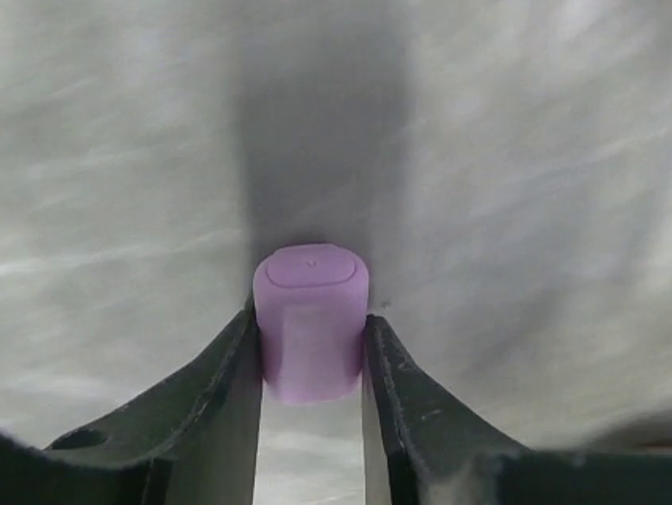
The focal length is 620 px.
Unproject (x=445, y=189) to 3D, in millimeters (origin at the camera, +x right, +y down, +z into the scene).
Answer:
(24, -14, 135)

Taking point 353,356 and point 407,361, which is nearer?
point 407,361

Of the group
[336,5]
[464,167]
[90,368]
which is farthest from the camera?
[90,368]

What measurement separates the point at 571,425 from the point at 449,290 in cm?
8.0

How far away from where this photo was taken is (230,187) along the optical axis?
0.423ft

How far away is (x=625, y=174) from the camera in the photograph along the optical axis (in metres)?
0.14

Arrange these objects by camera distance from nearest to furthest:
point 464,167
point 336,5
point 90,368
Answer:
1. point 336,5
2. point 464,167
3. point 90,368

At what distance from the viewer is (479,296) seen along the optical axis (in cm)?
15.7

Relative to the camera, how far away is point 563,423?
0.20 metres

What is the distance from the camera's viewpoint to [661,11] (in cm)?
11.5

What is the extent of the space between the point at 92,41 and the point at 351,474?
15.1cm

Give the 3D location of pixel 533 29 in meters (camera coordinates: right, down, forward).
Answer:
(0.037, -0.042, 0.115)

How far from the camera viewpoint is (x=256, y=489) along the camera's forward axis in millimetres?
201

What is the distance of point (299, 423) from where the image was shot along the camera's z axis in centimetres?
18.2

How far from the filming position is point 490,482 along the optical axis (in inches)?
1.37

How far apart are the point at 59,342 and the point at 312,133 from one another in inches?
3.25

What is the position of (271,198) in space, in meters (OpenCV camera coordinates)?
(-0.014, -0.011, 0.132)

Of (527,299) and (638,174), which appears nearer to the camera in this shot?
(638,174)

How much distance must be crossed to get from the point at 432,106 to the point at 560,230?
0.05 metres

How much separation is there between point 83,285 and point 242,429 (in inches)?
2.27

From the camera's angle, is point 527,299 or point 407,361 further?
point 527,299

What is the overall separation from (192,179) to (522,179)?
7.1 cm

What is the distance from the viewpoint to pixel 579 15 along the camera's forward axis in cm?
11.4
